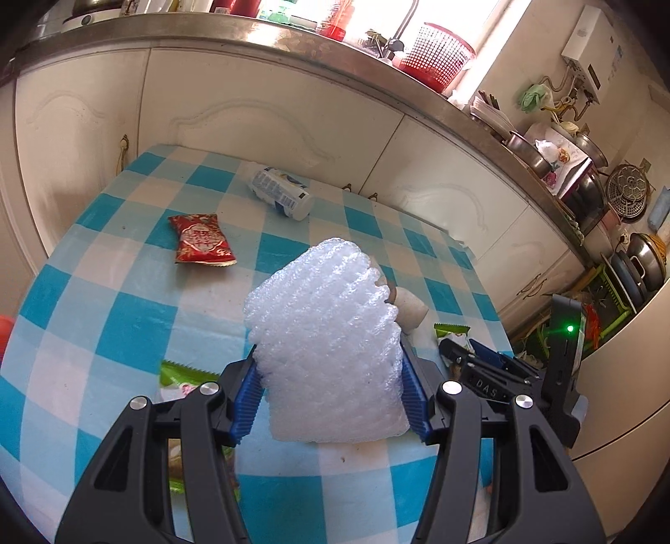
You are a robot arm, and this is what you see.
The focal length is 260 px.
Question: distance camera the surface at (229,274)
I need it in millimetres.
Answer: Around 214 mm.

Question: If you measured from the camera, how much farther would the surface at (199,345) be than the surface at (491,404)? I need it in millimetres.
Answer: Around 95 mm.

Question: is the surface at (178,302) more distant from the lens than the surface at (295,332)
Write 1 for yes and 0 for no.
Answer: 1

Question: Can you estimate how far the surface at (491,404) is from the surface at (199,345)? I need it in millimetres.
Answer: Around 177 mm.

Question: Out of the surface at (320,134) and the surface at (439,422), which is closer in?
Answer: The surface at (439,422).

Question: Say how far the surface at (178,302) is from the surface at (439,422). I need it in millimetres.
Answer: Around 189 mm.

